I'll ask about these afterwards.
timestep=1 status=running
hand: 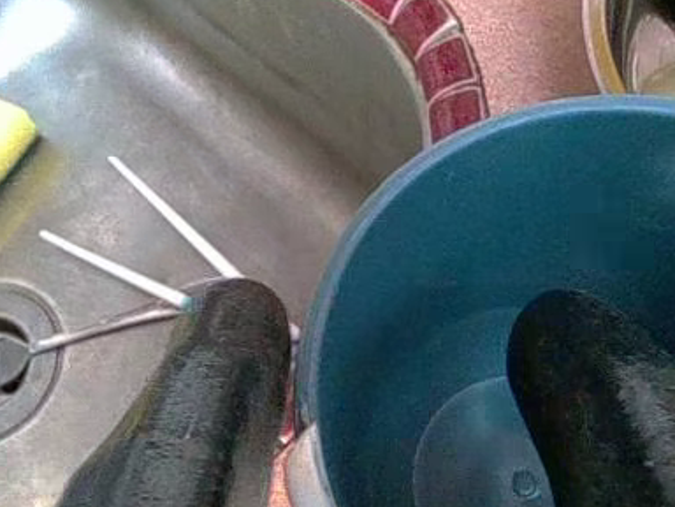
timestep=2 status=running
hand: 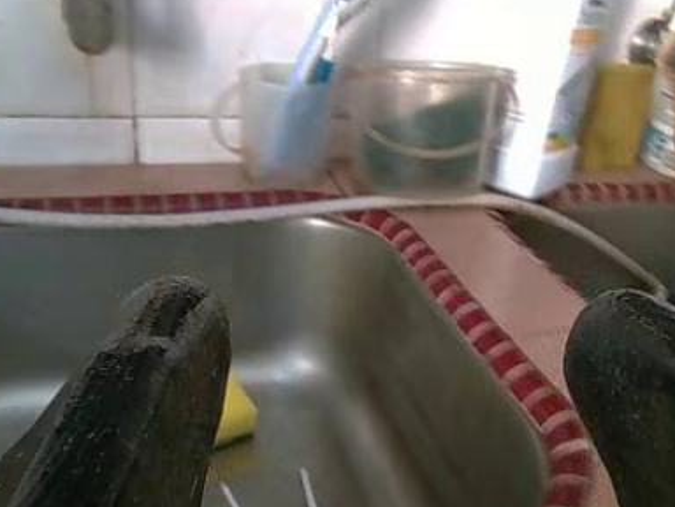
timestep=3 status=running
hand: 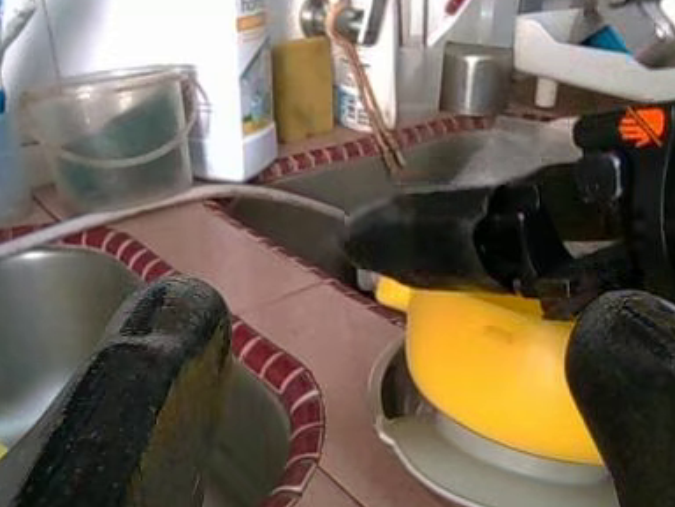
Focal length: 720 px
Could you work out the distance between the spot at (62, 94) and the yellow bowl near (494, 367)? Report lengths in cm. 37.0
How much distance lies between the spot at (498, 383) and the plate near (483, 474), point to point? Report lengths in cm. 3.3
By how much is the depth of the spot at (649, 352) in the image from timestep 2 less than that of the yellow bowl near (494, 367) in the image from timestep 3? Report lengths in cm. 14.7
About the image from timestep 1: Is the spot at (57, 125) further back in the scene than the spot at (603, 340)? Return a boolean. True
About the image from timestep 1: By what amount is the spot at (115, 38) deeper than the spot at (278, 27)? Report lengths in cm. 11.5
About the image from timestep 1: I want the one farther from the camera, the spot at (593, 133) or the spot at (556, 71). spot at (556, 71)
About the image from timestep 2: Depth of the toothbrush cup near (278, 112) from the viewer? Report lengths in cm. 50.5
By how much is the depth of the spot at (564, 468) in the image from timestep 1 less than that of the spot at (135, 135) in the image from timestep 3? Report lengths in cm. 42.2
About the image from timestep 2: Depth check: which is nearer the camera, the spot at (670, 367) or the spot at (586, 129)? spot at (670, 367)
